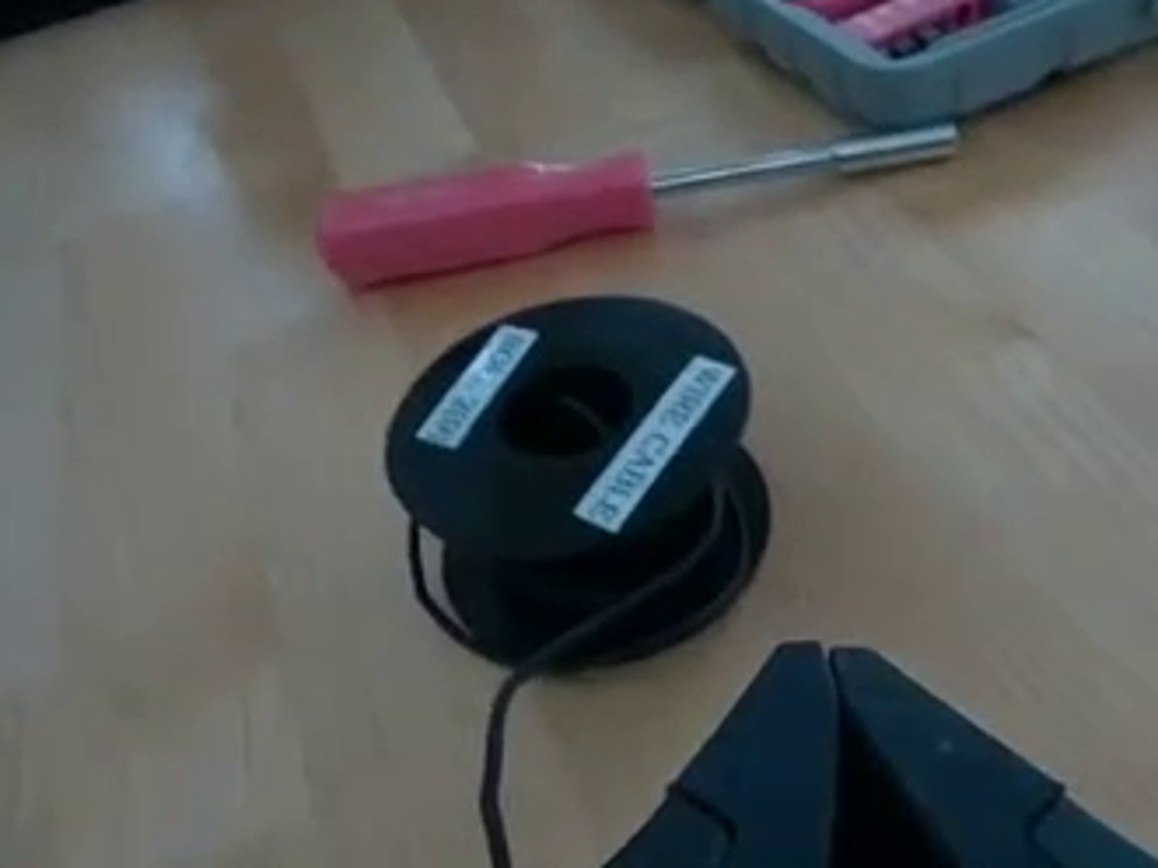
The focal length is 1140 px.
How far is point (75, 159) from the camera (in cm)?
38.7
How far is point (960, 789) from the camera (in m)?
0.075
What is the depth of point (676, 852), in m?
0.066
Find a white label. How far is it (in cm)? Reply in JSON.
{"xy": [627, 477], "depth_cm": 19.5}
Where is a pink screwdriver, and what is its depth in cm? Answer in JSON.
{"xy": [425, 229], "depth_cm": 29.5}
